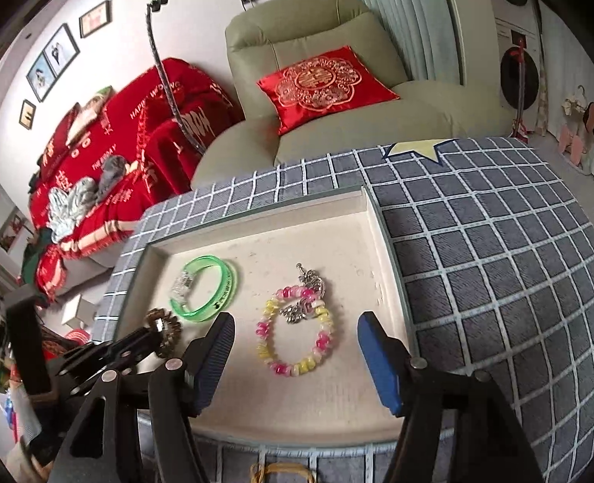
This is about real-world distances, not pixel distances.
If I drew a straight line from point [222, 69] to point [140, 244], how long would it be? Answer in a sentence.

It's about 1380 mm.

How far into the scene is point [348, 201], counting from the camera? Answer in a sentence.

I'd estimate 233 mm.

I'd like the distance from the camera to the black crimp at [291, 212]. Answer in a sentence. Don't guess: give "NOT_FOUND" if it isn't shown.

NOT_FOUND

